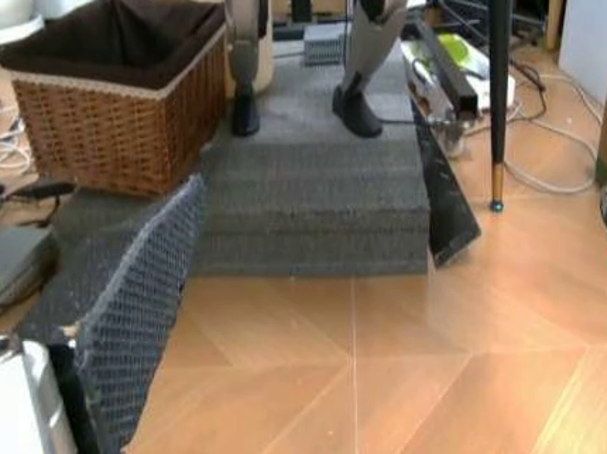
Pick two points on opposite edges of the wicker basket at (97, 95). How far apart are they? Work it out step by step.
Actual span ~ 42.9 cm
Edge pixels: (16, 95), (223, 95)
Span in the image = 223 - 16 = 207 px
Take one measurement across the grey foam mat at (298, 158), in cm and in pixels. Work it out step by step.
Actual span ~ 48.6 cm
Edge pixels: (201, 158), (419, 158)
Span in the image = 419 - 201 = 218 px
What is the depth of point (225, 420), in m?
0.674
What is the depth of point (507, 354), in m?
0.735
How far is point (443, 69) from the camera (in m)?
1.301
